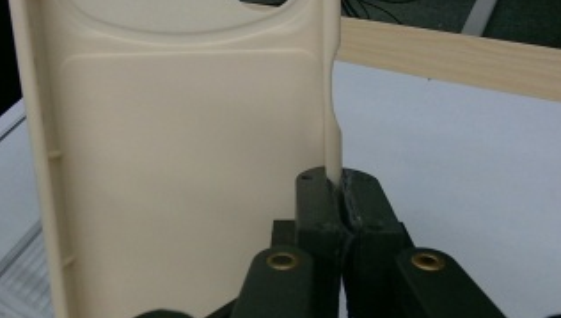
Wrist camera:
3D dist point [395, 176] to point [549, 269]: 11.3 cm
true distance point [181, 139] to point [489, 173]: 24.6 cm
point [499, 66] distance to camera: 35.8 cm
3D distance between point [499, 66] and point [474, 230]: 19.2 cm
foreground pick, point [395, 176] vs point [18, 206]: point [395, 176]
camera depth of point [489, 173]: 27.0 cm
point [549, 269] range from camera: 22.2 cm
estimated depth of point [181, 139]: 9.7 cm
